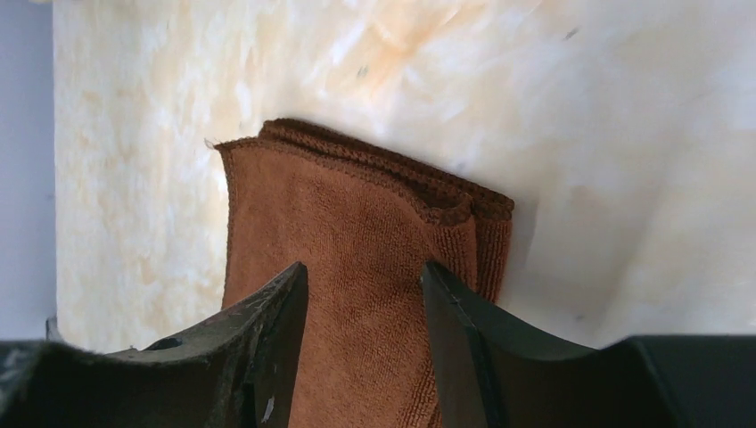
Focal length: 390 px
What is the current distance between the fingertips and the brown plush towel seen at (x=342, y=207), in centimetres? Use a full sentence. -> Measured at the fingertips, my distance to the brown plush towel seen at (x=342, y=207) is 4.0 cm.
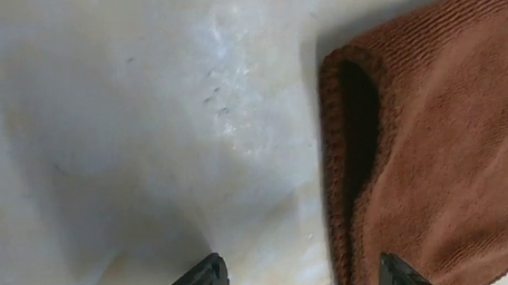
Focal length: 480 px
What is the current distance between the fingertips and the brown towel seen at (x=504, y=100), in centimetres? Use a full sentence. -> Measured at the fingertips, my distance to the brown towel seen at (x=504, y=100) is 10.6 cm.
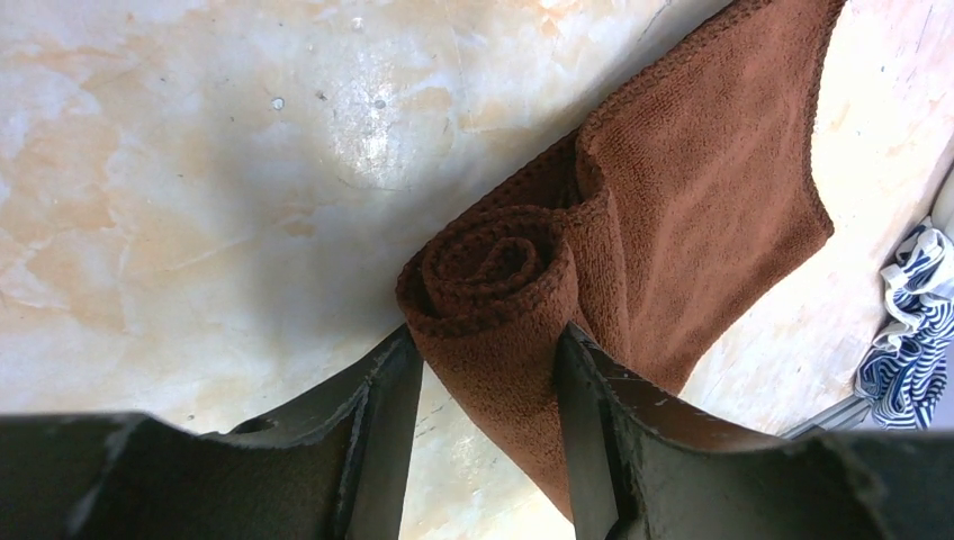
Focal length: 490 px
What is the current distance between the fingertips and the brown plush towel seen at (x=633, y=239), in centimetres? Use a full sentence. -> Measured at the fingertips, my distance to the brown plush towel seen at (x=633, y=239) is 6.4 cm.
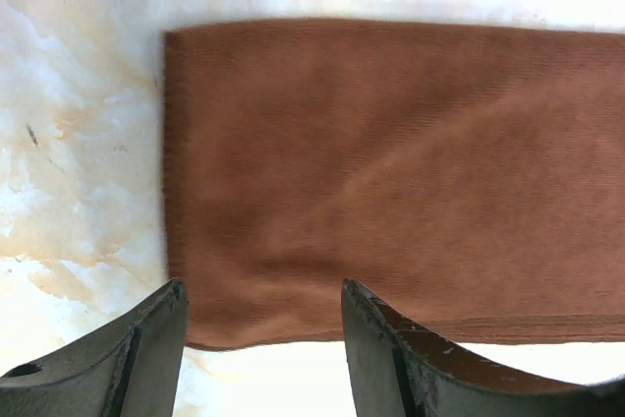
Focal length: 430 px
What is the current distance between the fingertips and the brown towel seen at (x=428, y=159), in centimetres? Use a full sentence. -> Measured at the fingertips, my distance to the brown towel seen at (x=428, y=159) is 10.3 cm.
